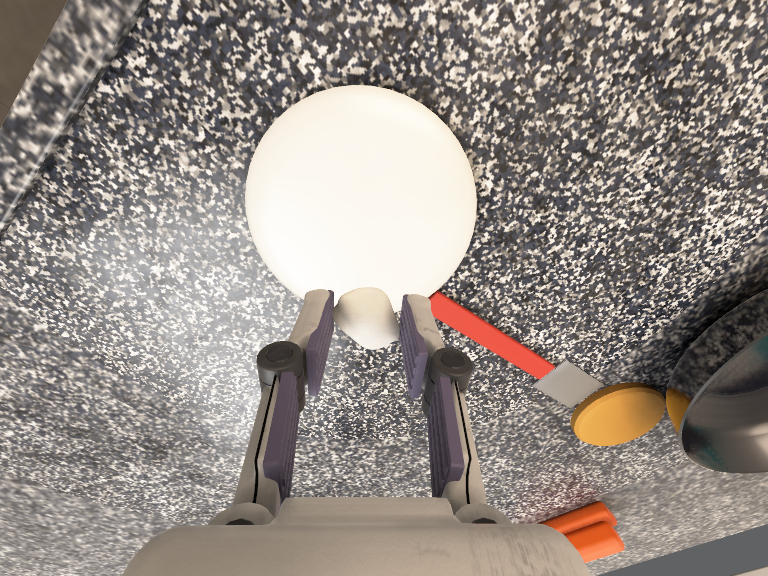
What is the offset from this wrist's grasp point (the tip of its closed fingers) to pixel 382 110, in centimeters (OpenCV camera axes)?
(0.7, -14.8, 7.4)

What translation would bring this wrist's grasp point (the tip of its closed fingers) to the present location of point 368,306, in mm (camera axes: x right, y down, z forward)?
(0, -10, 4)

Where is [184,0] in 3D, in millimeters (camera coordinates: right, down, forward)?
(-130, -187, 188)

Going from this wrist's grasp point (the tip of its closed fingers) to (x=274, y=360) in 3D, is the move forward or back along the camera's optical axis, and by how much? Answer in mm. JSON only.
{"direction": "back", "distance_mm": 41}

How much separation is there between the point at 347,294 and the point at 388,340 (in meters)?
0.033

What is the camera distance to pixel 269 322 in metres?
0.311

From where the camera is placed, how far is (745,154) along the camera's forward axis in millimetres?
247

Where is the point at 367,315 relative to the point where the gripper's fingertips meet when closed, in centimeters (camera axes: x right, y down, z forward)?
(0.0, -0.6, 0.4)

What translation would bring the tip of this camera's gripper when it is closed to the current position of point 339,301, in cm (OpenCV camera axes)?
(-1.3, -1.3, 0.2)

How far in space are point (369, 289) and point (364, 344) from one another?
3.0 centimetres

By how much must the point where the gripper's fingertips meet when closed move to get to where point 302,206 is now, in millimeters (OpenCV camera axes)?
(-59, -86, 103)

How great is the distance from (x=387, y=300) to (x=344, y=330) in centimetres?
2.7

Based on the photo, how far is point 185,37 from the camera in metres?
0.196

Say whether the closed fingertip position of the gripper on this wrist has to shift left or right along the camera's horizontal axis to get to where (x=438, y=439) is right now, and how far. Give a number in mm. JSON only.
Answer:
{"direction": "right", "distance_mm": 24}

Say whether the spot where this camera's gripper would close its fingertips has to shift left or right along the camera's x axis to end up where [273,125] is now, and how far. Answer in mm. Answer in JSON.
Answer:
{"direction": "left", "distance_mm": 74}

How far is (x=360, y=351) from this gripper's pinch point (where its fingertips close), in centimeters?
20.9

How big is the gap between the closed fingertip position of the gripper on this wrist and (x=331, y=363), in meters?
0.226

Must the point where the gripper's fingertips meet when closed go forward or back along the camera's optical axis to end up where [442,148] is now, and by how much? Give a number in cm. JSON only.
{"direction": "forward", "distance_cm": 8.7}

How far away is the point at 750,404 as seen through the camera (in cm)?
38.8

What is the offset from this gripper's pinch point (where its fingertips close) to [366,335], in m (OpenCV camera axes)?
(-0.001, 0.004, 0.009)
